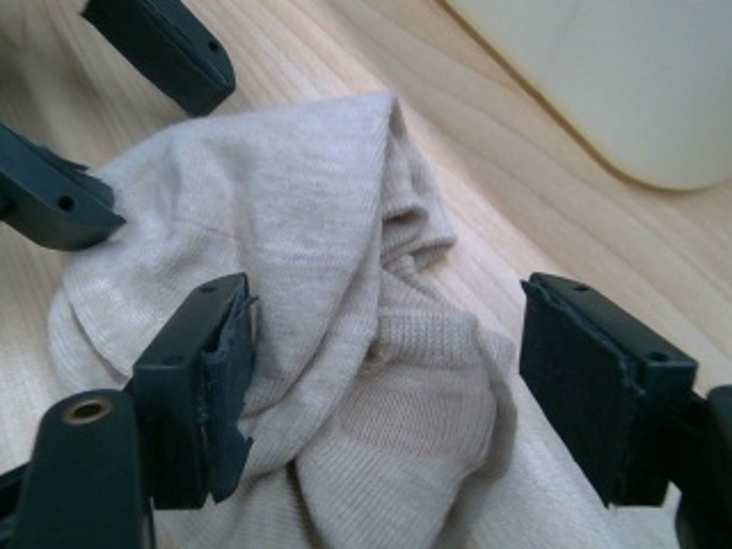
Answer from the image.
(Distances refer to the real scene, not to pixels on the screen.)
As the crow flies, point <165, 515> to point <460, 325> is 63 millimetres.
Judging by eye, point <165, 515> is 85 millimetres from the camera.
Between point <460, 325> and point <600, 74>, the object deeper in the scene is point <600, 74>.
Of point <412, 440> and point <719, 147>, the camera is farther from point <719, 147>.
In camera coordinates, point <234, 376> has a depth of 74 millimetres.
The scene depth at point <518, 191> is 150 millimetres.
